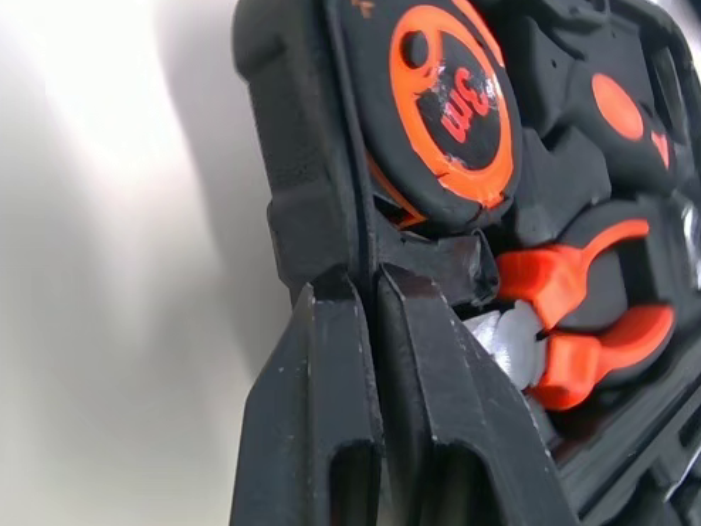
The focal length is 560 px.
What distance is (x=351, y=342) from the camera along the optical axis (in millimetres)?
72

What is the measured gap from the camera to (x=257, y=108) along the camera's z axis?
0.106m

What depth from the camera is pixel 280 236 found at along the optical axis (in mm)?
107

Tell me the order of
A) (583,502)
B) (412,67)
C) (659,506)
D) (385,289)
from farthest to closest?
(659,506) → (583,502) → (412,67) → (385,289)

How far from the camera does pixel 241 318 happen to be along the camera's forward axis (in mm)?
128

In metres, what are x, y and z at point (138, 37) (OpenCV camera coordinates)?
(-0.053, -0.057, 0.136)

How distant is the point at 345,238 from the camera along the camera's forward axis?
96mm

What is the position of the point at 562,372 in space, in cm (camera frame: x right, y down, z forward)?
(5.2, 2.7, 14.1)

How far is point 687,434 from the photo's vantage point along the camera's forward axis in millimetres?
180

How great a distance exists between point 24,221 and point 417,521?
0.092m

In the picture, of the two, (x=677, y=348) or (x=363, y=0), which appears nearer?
(x=363, y=0)

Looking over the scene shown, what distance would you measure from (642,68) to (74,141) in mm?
193

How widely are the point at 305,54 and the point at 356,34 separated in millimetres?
13

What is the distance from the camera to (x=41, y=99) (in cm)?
11.7

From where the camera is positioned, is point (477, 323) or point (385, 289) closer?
point (385, 289)

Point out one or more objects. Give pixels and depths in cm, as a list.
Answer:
- tape measure [444, 111]: 11.7 cm

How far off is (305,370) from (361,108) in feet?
0.172

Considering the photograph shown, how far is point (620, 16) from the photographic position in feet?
0.683
